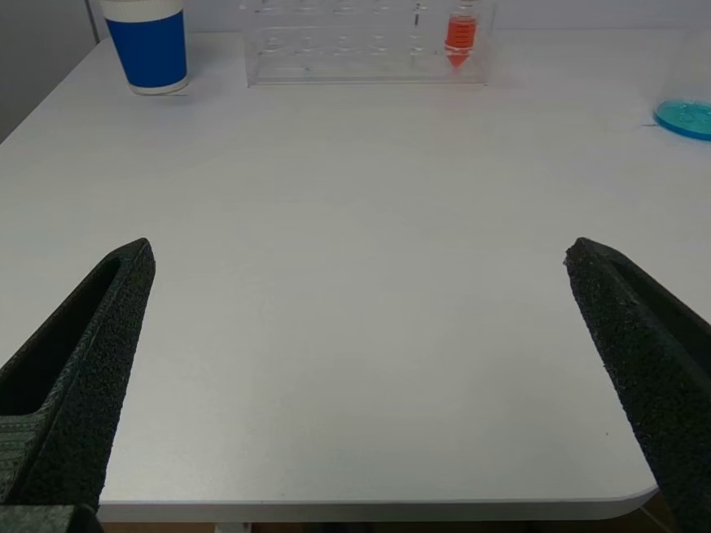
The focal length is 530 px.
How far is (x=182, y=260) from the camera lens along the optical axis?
31.8cm

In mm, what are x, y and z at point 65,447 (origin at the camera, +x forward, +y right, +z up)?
(74, -43, -27)

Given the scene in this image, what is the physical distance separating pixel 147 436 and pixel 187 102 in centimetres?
36.2

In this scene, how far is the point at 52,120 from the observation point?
0.462 meters

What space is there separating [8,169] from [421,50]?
0.394 metres

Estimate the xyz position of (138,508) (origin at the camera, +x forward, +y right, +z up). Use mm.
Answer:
(207, -89, -99)

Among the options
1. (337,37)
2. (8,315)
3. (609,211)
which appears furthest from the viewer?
(337,37)

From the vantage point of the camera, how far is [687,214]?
1.219 ft

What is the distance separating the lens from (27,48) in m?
0.685

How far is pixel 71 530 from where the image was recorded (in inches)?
2.27

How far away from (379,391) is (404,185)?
184 millimetres

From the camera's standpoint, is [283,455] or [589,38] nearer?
[283,455]

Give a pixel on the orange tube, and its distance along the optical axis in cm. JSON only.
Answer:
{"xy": [460, 35], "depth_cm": 51.3}

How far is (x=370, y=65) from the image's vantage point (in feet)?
1.768

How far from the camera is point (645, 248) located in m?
0.342

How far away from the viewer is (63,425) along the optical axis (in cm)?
7.4

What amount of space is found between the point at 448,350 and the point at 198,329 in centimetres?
13.2

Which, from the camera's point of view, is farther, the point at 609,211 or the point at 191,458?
the point at 609,211
